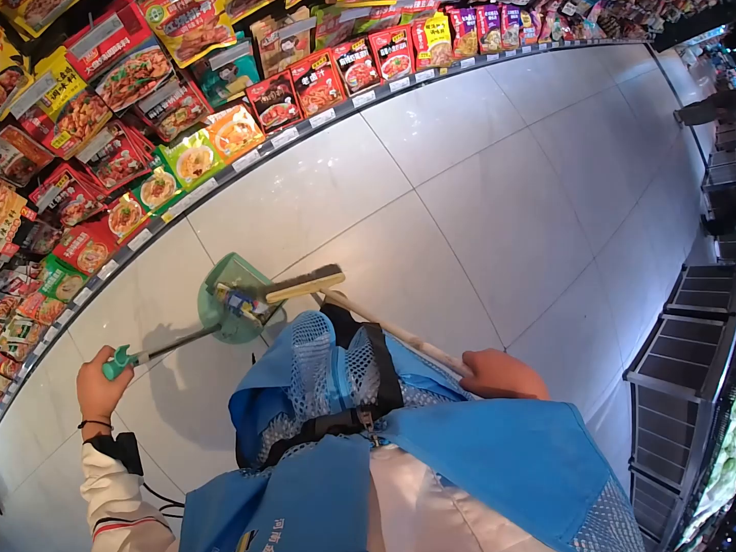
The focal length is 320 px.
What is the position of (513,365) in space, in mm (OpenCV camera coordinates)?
(185, 110, 356)

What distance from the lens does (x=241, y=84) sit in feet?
2.393

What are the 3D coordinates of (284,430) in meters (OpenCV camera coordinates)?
(-0.089, 0.166, 0.303)

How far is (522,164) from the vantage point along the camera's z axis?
132.3 centimetres

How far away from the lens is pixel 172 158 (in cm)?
80.8

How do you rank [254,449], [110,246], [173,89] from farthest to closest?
[110,246], [173,89], [254,449]

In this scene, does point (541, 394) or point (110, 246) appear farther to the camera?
point (110, 246)

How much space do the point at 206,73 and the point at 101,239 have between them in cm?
63.9

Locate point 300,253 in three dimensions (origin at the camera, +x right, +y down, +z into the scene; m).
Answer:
(-0.249, -0.086, 1.152)

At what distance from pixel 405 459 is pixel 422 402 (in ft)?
0.473

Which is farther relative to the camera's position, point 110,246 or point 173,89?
point 110,246

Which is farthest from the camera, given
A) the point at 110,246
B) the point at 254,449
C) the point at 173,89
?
the point at 110,246

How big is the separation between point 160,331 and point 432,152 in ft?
4.291

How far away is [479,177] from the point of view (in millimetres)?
1267

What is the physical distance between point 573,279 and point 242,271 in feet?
4.959

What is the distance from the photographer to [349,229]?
1.183m

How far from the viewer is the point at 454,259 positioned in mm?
1233

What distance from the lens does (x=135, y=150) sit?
619 mm

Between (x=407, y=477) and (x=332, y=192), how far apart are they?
1098mm

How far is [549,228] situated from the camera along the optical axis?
1340mm

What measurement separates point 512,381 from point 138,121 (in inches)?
40.33

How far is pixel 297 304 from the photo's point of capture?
1.072m
